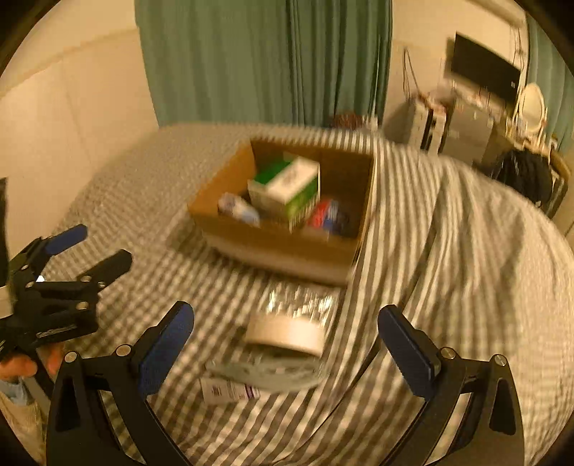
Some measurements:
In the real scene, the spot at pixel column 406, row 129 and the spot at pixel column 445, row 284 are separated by 1.811 m, point to point.
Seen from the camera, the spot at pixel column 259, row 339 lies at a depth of 0.191 m.
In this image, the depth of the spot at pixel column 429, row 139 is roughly 1.303 m.
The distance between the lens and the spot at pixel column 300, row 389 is 0.201 m.
